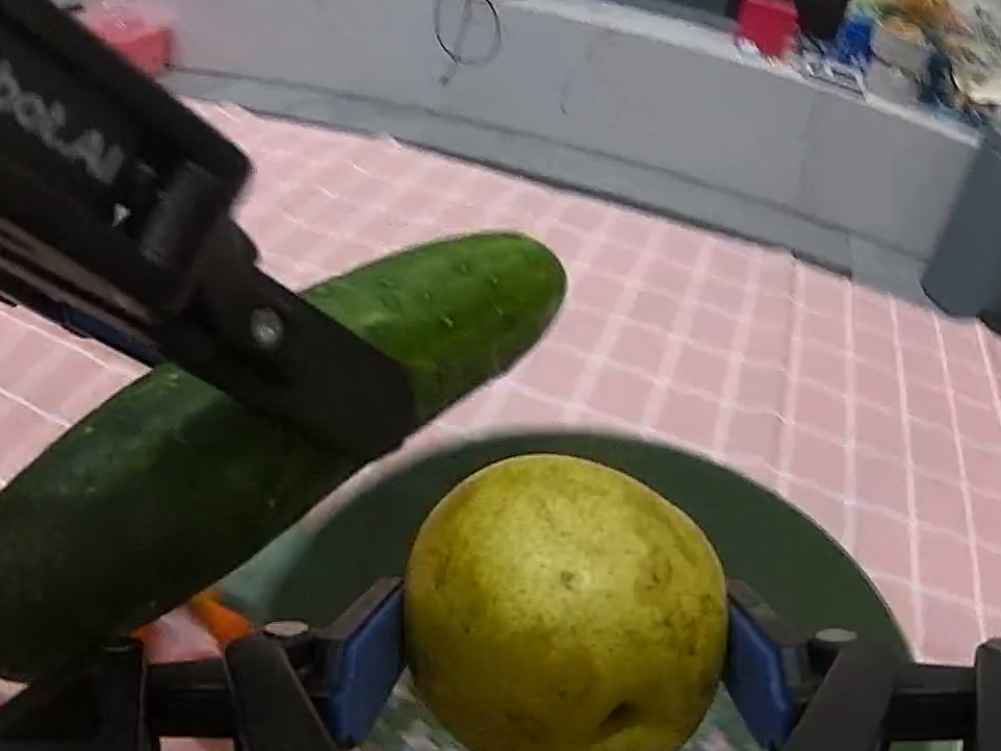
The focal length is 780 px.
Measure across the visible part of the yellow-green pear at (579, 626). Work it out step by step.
Actual size ≈ 5.3 cm
Edges: (405, 568), (720, 674)
Apparent size = √((720 - 405)² + (674 - 568)²) = 332 px
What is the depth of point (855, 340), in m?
0.512
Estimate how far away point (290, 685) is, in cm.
7.9
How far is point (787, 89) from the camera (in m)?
1.532
